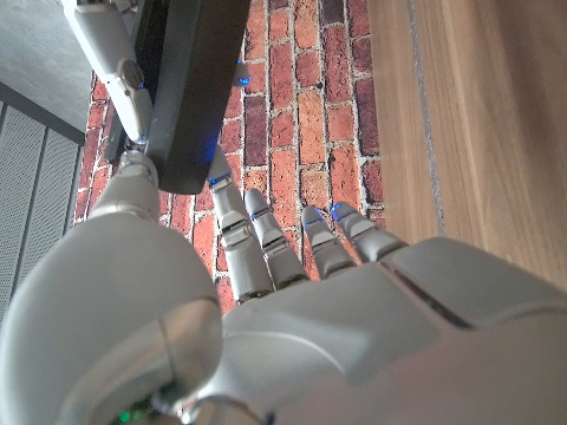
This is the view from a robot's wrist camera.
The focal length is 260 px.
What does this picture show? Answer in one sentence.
A silvery robotic hand, seen from its wrist, has a long dark object between its thumb and fingers in front of a red brick-patterned surface.
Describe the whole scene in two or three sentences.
A grey, jointed robot hand fills the lower part of the view, with small blue lights near its fingertips and a long black object by its thumb. Behind it is a surface with a red and brown brick pattern, with a wood-grain panel on the right. On the left are grey panels with a perforated look.
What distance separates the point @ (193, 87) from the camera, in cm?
12.9
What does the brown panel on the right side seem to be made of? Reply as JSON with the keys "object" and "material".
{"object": "brown panel", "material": "wood or wood-look laminate"}
